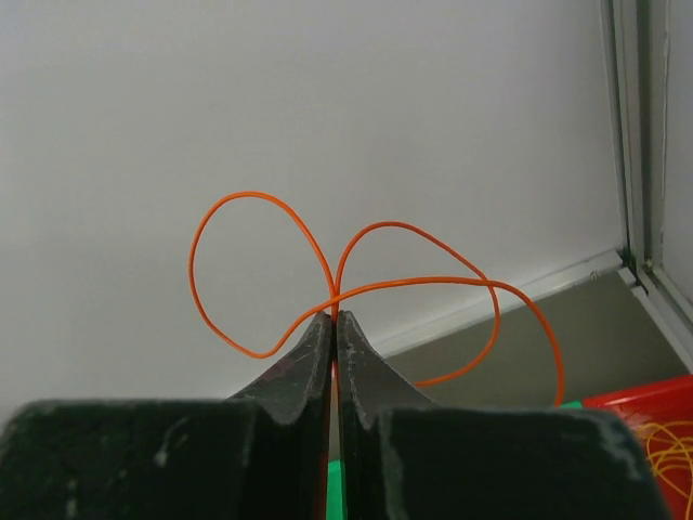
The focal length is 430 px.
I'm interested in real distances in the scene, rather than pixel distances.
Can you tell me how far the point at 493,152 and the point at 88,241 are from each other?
16.58 inches

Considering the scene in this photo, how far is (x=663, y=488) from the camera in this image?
36.9 centimetres

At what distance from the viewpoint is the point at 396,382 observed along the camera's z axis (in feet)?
0.282

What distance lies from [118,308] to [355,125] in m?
0.372

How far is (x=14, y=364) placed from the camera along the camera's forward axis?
1.937 ft

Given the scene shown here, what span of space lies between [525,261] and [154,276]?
1.486 ft

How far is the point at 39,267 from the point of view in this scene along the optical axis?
0.458m

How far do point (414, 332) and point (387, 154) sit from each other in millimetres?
296

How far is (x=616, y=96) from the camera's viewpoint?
1.203 ft

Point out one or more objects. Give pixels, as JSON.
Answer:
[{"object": "separate looped orange cable", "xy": [255, 195]}]

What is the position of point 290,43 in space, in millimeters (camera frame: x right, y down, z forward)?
(-42, -166, 319)

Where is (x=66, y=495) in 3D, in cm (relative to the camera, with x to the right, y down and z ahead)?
(-1.9, 1.6, 2.9)

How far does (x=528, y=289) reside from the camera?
559 mm

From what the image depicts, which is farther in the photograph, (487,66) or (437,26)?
(487,66)

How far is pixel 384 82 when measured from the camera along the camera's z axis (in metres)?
0.349

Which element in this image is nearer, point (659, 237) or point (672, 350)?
point (672, 350)

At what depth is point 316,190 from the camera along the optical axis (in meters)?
0.422

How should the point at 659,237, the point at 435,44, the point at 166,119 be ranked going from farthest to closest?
the point at 659,237, the point at 166,119, the point at 435,44
